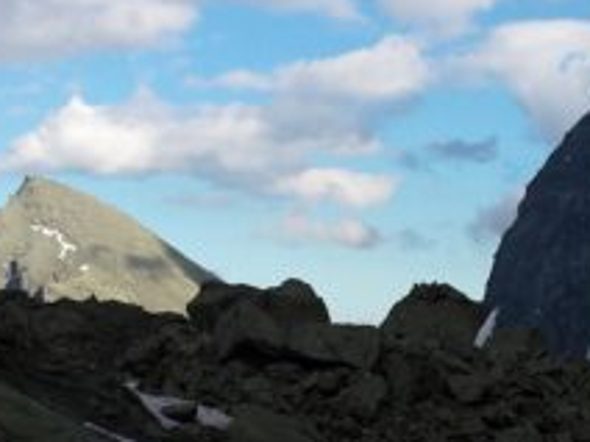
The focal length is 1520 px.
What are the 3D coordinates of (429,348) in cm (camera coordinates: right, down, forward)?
(594, 562, 6704)

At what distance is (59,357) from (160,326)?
11590mm

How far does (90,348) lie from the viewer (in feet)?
213

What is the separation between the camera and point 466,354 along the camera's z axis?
70.0 metres

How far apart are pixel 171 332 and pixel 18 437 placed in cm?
2636

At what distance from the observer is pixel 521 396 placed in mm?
64539

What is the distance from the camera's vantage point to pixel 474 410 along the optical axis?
203 ft

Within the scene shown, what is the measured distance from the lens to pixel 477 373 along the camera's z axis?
65.0m

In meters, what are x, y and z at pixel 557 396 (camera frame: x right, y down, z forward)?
(11.49, 7.65, 66.58)

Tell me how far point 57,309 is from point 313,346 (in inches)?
508

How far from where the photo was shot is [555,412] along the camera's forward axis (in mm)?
64100

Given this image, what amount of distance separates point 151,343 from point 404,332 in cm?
1593

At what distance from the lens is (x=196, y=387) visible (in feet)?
201

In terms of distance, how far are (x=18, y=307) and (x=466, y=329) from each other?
2523cm

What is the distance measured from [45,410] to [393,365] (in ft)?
78.7

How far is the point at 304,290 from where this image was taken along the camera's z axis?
74.2m

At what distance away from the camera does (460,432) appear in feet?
195

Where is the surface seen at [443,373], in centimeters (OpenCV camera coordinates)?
(625, 642, 6403)
